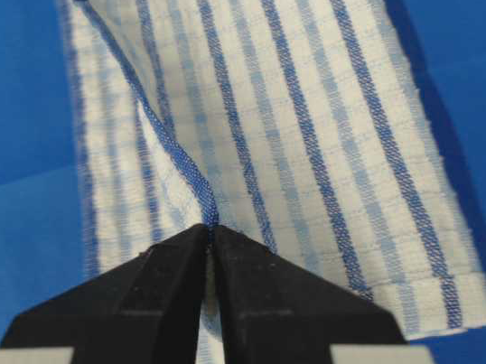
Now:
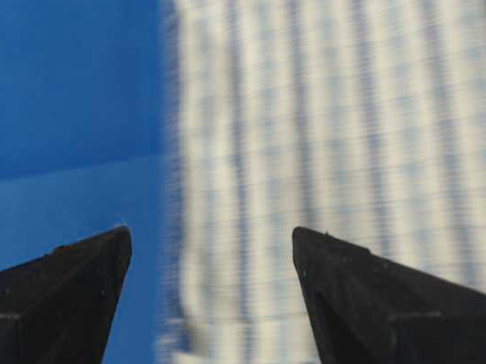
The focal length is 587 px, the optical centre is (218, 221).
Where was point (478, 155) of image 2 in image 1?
[377, 138]
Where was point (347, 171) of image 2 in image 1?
[254, 165]
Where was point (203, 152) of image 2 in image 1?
[115, 159]
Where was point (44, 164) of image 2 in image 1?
out of view
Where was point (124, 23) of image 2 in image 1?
[32, 41]
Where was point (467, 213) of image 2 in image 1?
[371, 195]
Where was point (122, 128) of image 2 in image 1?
[35, 144]
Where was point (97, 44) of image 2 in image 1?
[6, 64]
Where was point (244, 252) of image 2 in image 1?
hidden
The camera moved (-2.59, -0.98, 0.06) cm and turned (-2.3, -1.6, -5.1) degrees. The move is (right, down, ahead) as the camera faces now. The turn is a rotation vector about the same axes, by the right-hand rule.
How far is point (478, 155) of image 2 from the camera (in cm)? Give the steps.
Match in image 1: (377, 138)
Lens distortion: small
With the camera's turn undone = (377, 138) rotated by (2.3, 1.6, 5.1) degrees = (404, 129)
Disparity in x = 404 - 478 = -74 px
Pixels from centre = 404 - 218 = 186 px
Depth = (focal length · move right - pixels from centre · move ahead) / disparity = (587 · (-2.59) - 186 · 0.06) / (-74) = (-1520.33 - 11.16) / (-74) = -1531.49 / (-74) = 20.7 cm
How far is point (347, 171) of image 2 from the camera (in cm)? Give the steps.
Match in image 1: (254, 165)
Lens distortion: small
With the camera's turn undone = (254, 165) rotated by (2.3, 1.6, 5.1) degrees = (277, 145)
Disparity in x = 277 - 347 = -70 px
Pixels from centre = 277 - 218 = 59 px
Depth = (focal length · move right - pixels from centre · move ahead) / disparity = (587 · (-2.59) - 59 · 0.06) / (-70) = (-1520.33 - 3.54) / (-70) = -1523.87 / (-70) = 21.8 cm
